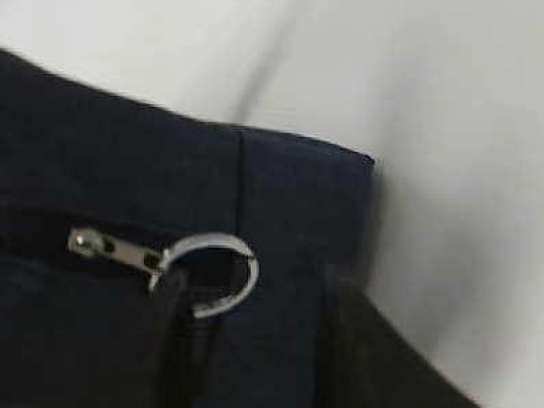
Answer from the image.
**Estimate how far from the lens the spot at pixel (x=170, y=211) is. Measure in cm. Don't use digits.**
nineteen centimetres

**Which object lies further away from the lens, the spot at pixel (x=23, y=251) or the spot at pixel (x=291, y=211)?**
the spot at pixel (x=291, y=211)

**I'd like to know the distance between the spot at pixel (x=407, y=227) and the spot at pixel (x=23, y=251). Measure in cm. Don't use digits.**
fifteen centimetres

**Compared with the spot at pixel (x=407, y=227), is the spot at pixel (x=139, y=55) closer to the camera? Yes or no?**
no

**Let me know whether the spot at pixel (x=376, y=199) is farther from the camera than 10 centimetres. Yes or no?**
yes

